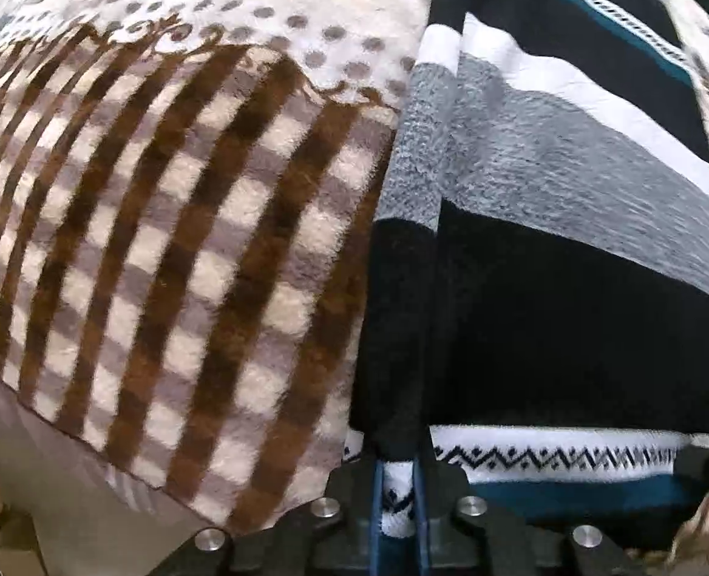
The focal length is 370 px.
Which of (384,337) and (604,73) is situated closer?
(384,337)

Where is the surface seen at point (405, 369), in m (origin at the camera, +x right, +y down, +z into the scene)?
(0.014, 0.022, 0.098)

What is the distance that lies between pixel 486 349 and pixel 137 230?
12.4 centimetres

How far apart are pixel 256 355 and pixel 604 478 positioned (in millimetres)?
133

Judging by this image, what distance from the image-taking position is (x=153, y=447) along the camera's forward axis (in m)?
0.10

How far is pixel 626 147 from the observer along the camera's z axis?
0.415 feet

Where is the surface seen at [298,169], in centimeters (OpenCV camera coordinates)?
(-1.9, -4.0, 11.9)

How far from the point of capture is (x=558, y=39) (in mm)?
131

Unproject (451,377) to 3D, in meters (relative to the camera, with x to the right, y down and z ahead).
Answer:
(0.029, 0.027, 0.107)

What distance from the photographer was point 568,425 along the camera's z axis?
10.5 centimetres

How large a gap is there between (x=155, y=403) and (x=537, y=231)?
0.14 m

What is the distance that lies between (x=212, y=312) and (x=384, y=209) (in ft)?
0.20

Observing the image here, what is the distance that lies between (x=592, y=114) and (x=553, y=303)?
3.71 inches

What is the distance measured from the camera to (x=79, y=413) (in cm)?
10.4

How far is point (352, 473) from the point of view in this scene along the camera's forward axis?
8.5cm

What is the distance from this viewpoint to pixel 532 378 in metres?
0.11

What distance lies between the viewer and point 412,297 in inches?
3.91

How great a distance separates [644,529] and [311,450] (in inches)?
5.76

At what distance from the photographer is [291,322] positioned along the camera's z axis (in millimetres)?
111

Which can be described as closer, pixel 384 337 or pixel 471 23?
pixel 384 337

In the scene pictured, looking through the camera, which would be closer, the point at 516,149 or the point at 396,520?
the point at 396,520
